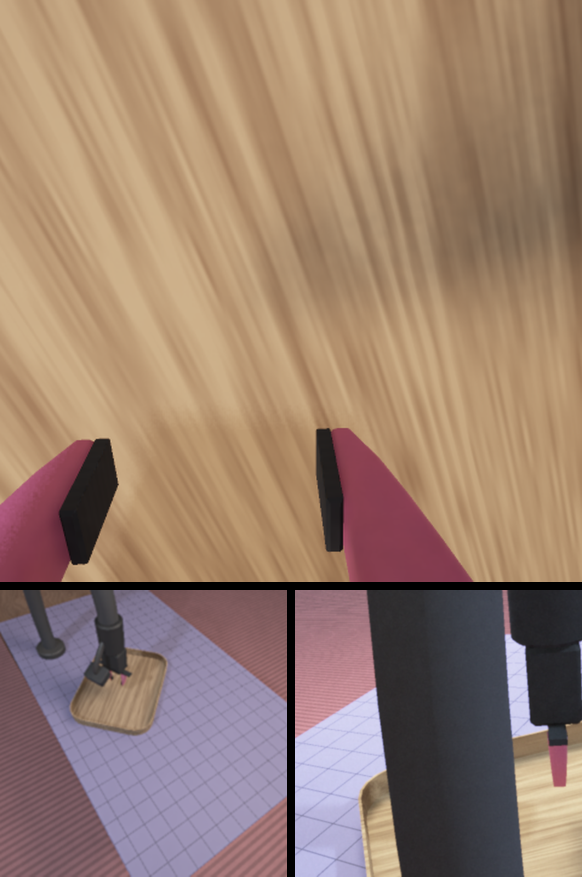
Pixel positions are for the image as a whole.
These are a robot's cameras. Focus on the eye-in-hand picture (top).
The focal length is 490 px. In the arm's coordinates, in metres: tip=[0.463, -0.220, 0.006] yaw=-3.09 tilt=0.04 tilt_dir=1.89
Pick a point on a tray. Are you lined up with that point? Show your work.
Tray: pixel (290, 274)
Where the gripper would land: (230, 333)
Gap right in the picture: about 0.015 m
Gap up in the picture: about 0.014 m
Picture right, in the arm's axes = (cos(yaw), sin(yaw)) = (cos(-3.09), sin(-3.09)) = (-0.999, -0.052)
Picture up, in the arm's axes = (-sin(yaw), cos(yaw)) = (0.052, -0.999)
Move = gap right * picture right + gap up * picture up = 0.015 * (-0.999, -0.052) + 0.014 * (0.052, -0.999) = (-0.014, -0.015) m
Target = tip + move = (0.463, -0.220) + (-0.014, -0.015) = (0.449, -0.235) m
Distance to move = sqrt((-0.014)^2 + (-0.015)^2) = 0.021 m
Lined up (within 0.02 m)? 0.021 >= 0.02, so no
